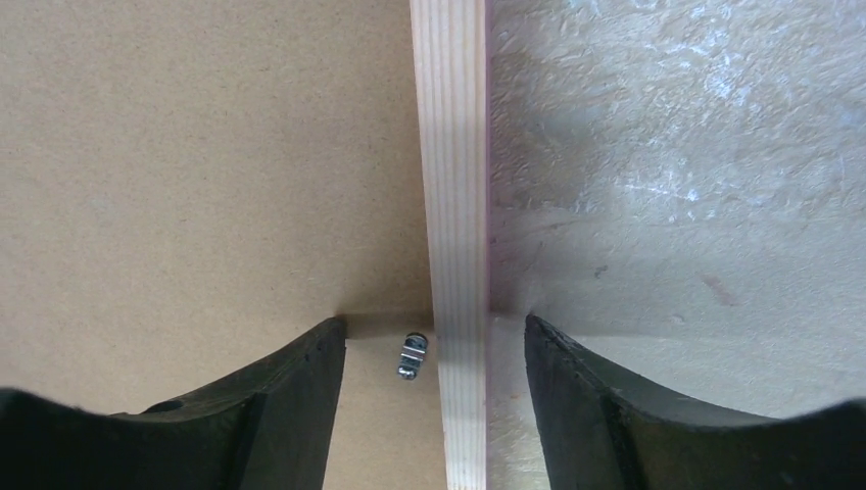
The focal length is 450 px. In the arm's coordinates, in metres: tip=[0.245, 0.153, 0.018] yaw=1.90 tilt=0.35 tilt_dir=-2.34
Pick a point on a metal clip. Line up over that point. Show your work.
Metal clip: at (412, 357)
Where the gripper would land: (435, 329)
Offset right in the picture ≈ -0.009 m
Offset up in the picture ≈ -0.015 m
Picture right, in the arm's axes = (cos(yaw), sin(yaw)) = (cos(1.90), sin(1.90)) = (-0.323, 0.946)
Picture up, in the arm's axes = (-sin(yaw), cos(yaw)) = (-0.946, -0.323)
Move = offset right * picture right + offset up * picture up = -0.009 * (-0.323, 0.946) + (-0.015) * (-0.946, -0.323) = (0.017, -0.004) m
Goal = tip + move = (0.245, 0.153) + (0.017, -0.004) = (0.262, 0.149) m
Length of the move = sqrt(0.017^2 + (-0.004)^2) = 0.017 m
Lined up before moving (within 0.02 m)? 0.017 < 0.02, so yes
